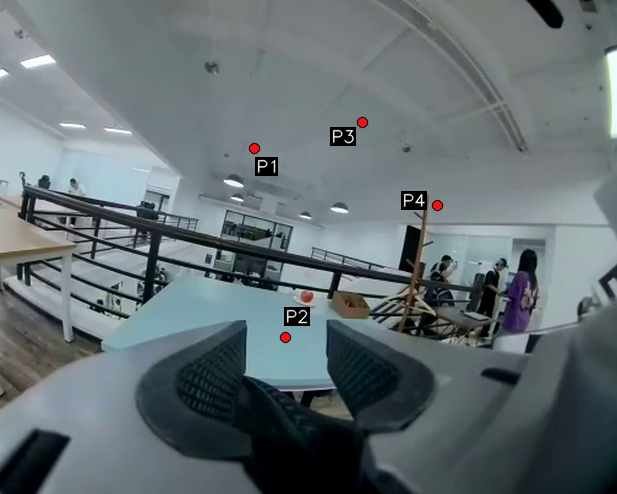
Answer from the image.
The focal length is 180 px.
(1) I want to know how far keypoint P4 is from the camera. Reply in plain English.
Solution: Somewhere near 373 centimetres.
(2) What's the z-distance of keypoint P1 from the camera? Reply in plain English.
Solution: Roughly 459 centimetres from the viewpoint.
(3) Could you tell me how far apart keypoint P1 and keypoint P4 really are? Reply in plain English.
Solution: Just about 486 centimetres.
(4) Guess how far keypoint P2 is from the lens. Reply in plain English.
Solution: Estimated at 69 centimetres.
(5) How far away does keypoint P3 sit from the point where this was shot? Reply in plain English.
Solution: About 310 centimetres.
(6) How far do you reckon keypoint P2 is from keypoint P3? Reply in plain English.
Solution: Estimated: 383 centimetres.
